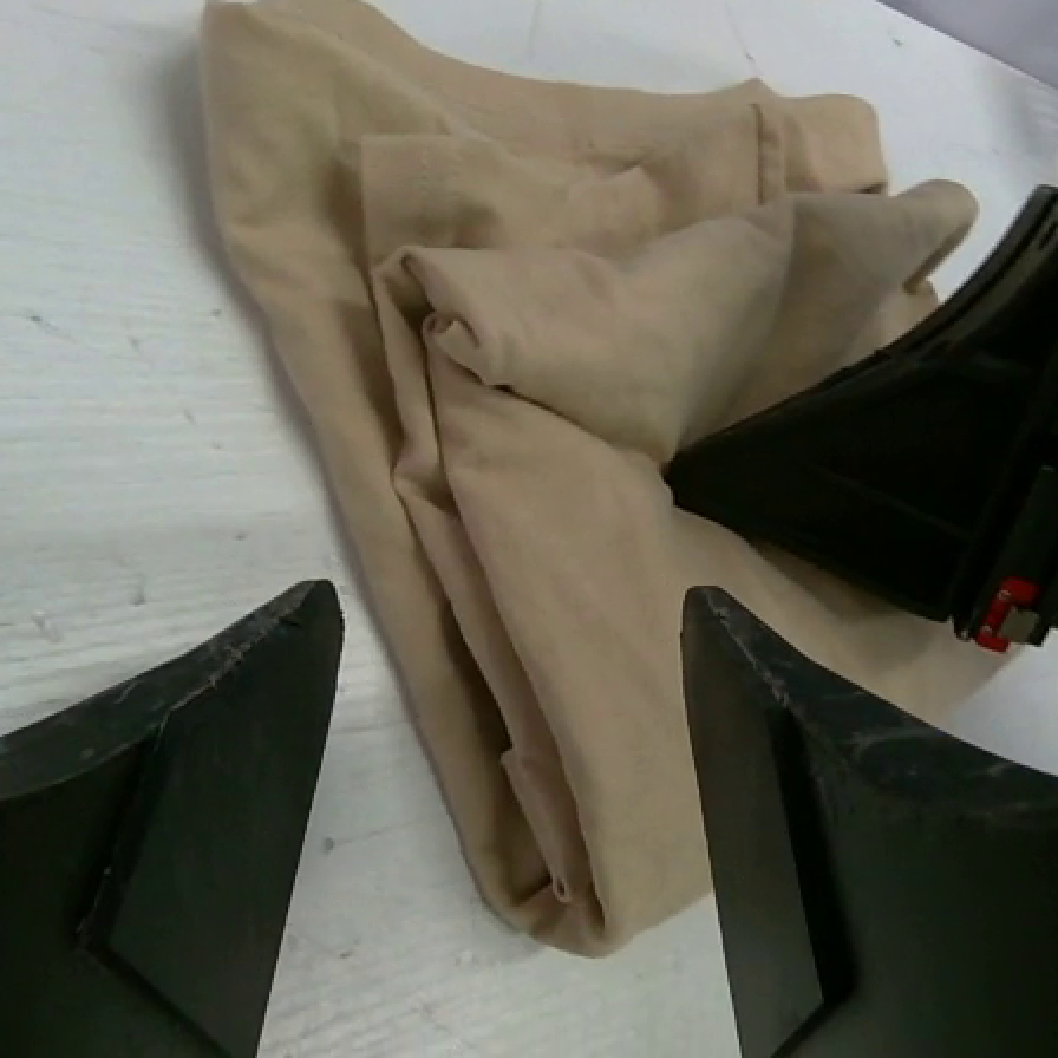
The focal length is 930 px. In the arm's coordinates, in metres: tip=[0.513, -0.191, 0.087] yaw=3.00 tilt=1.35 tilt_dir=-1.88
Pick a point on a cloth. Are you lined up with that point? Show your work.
Cloth: pixel (523, 284)
Spot straight below the gripper: (336, 679)
Offset right in the image ≈ 0.020 m
Offset up in the image ≈ 0.087 m
Image right, in the arm's axes = (cos(yaw), sin(yaw)) = (cos(3.00), sin(3.00)) = (-0.990, 0.141)
Image up, in the arm's axes = (-sin(yaw), cos(yaw)) = (-0.141, -0.990)
Move = offset right × image right + offset up × image up = 0.020 × (-0.990, 0.141) + 0.087 × (-0.141, -0.990) = (-0.032, -0.083) m
New position = tip + move = (0.513, -0.191) + (-0.032, -0.083) = (0.481, -0.274) m
Distance to move = √((-0.032)² + (-0.083)²) = 0.089 m
Lined up (within 0.02 m)? 0.089 ≥ 0.02, so no
